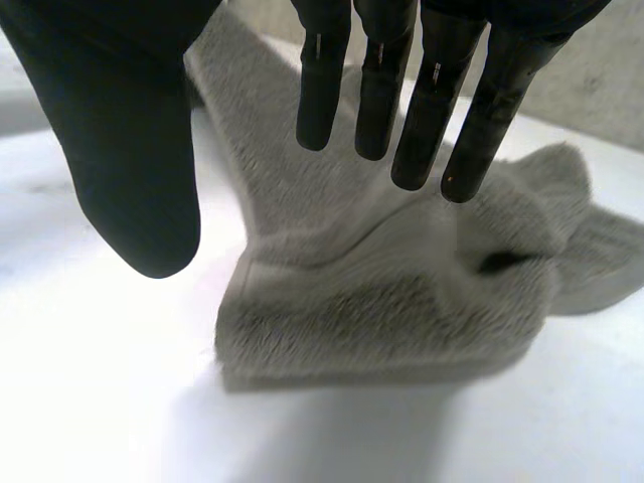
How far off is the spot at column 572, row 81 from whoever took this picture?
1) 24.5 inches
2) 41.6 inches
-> 1)
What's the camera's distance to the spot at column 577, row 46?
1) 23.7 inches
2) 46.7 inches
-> 1)
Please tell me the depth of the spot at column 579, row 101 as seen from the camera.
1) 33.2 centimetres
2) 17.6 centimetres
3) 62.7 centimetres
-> 3)
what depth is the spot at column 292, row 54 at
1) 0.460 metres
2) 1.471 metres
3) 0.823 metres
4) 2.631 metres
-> 3)
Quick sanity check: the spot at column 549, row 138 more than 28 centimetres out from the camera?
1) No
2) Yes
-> 2)
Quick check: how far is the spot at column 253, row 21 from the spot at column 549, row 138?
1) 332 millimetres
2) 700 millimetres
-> 2)
